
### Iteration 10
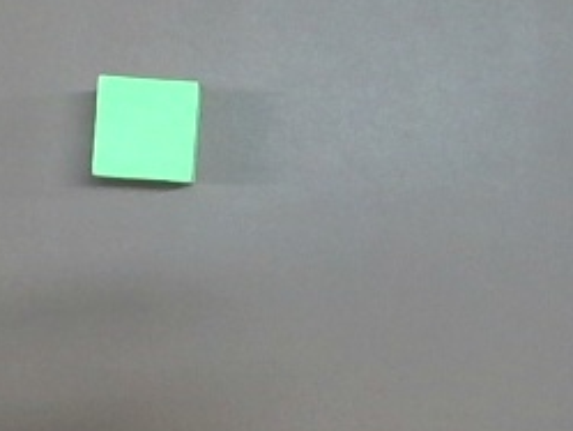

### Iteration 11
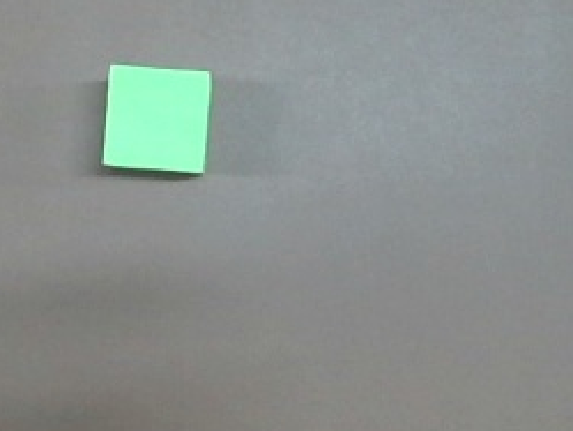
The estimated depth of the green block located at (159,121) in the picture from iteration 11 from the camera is 537 mm.
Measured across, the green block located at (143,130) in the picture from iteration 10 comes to 64 mm.
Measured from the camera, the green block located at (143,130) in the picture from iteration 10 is 539 mm away.
